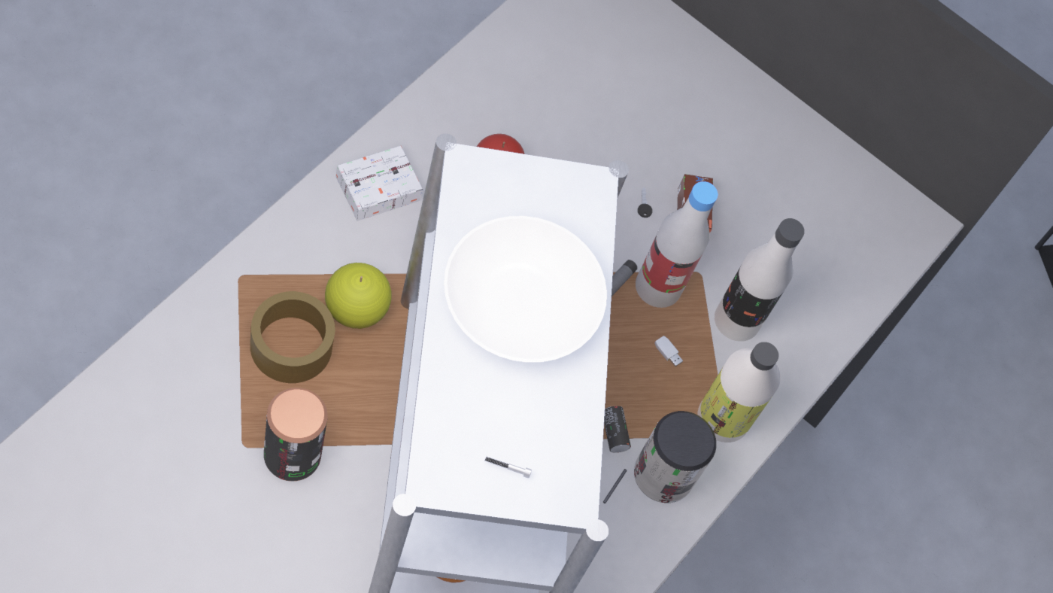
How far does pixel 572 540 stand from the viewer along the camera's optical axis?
2031 mm

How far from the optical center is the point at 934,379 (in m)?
2.99

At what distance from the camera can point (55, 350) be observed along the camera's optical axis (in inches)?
108.41

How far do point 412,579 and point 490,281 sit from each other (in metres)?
0.40

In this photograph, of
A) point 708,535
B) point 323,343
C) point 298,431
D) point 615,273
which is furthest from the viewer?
point 708,535

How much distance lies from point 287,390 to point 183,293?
0.811ft

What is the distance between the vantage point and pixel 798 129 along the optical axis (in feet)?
7.73

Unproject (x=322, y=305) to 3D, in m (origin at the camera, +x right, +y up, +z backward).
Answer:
(-0.241, -0.011, -2.063)

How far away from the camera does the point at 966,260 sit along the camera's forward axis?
10.233 ft

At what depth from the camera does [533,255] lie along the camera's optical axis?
176.7cm

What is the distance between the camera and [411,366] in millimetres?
1890

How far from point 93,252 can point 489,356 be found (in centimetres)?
131.5

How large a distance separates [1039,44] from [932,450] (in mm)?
921

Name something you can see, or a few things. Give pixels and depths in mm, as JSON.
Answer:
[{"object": "bottle", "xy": [677, 249], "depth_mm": 2070}, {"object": "can", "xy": [295, 433], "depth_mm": 1904}]

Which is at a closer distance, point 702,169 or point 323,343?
point 323,343

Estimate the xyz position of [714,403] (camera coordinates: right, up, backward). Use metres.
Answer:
(0.222, -0.127, -2.070)

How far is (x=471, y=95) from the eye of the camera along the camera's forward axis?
2.29 meters

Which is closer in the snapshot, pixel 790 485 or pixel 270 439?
pixel 270 439
